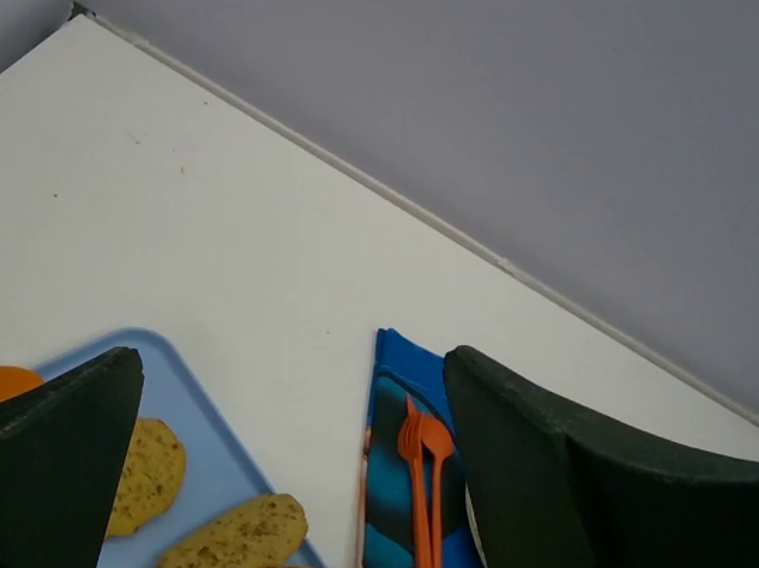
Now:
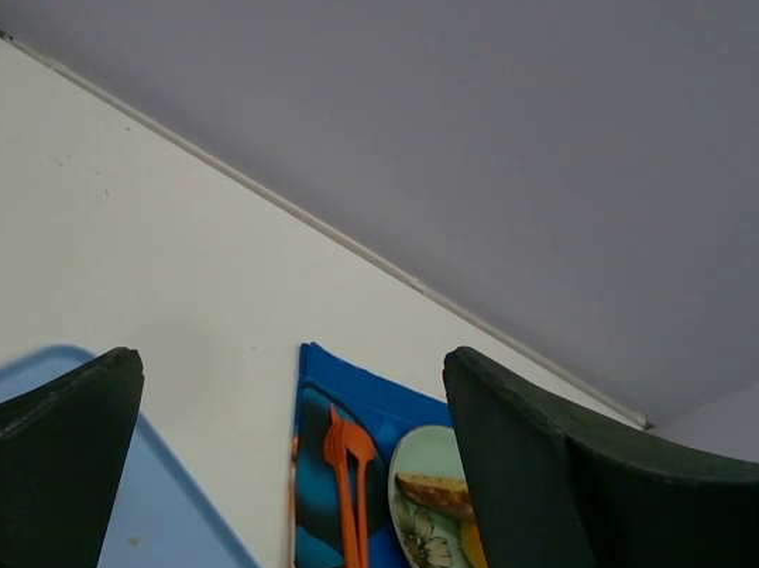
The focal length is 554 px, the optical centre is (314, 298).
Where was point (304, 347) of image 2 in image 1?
[380, 333]
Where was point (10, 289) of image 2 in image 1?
[86, 270]
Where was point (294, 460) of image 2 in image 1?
[366, 453]
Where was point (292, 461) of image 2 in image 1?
[364, 454]
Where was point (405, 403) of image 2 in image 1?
hidden
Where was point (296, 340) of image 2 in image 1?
[374, 325]
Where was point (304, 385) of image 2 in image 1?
[379, 374]
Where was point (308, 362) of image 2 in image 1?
[384, 350]
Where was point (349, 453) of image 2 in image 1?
[424, 447]
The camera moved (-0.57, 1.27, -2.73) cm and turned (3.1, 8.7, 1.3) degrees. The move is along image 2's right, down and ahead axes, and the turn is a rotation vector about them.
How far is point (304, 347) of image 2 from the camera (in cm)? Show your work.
Match in image 1: (380, 333)
Lens distortion: small
Corrected for the turn = (380, 333) rotated by (-3.1, -8.7, -1.3) degrees = (297, 362)
Shift in y = 362 - 347 = 15 px
Pixels from centre = 362 - 298 = 64 px
Depth = (focal length · move down - pixels from centre · move ahead) / shift = (554 · 1.27 - 64 · (-2.73)) / 15 = (703.58 - (-174.72)) / 15 = 878.3 / 15 = 58.6 cm
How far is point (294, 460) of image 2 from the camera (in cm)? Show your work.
Match in image 1: (366, 453)
Lens distortion: small
Corrected for the turn = (366, 453) rotated by (-3.1, -8.7, -1.3) degrees = (286, 485)
Shift in y = 485 - 460 = 25 px
Pixels from centre = 485 - 298 = 187 px
Depth = (focal length · move down - pixels from centre · move ahead) / shift = (554 · 1.27 - 187 · (-2.73)) / 25 = (703.58 - (-510.51)) / 25 = 1214.09 / 25 = 48.6 cm
